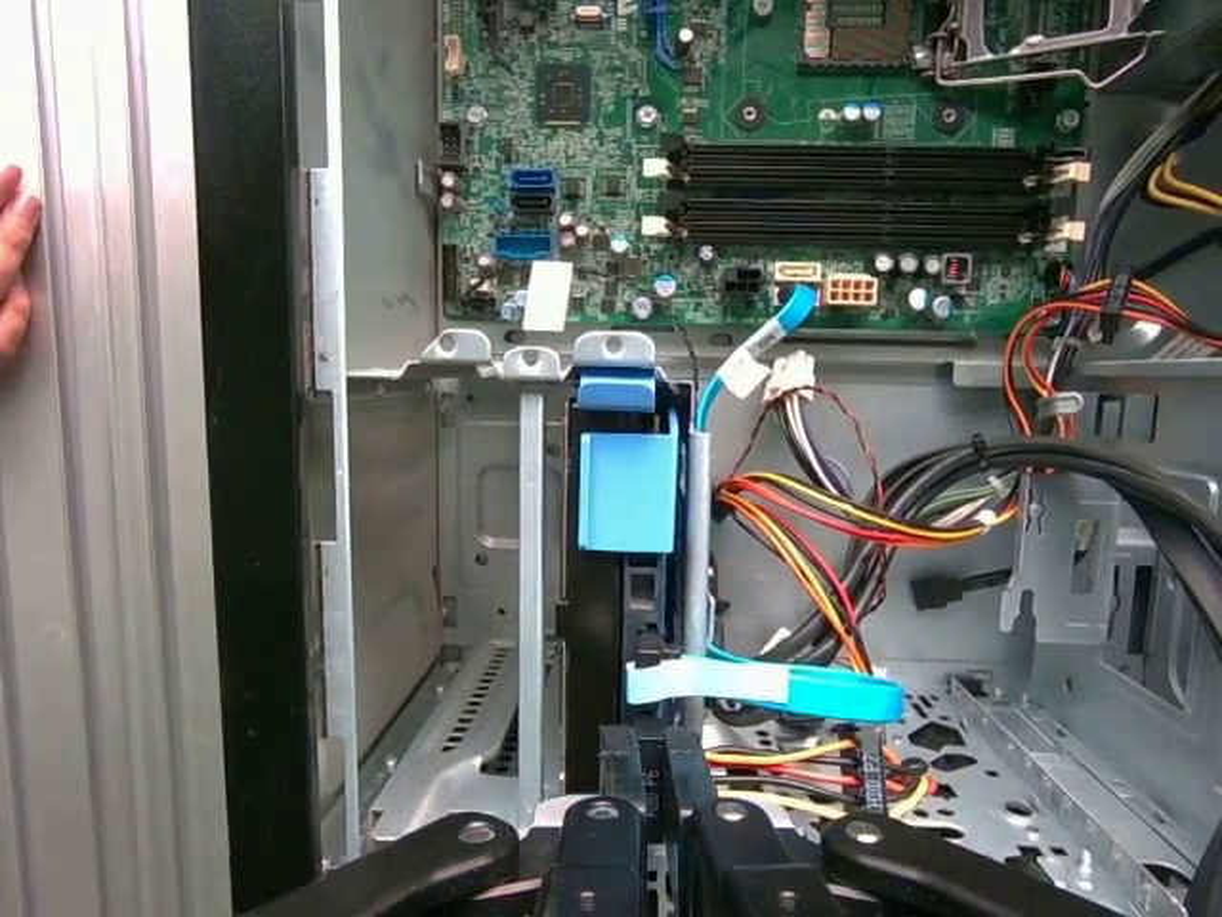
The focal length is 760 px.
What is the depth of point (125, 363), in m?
0.330
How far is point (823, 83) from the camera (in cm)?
28.2
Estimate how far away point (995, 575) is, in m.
0.309
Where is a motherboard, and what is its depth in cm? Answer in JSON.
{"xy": [715, 153], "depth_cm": 28.2}
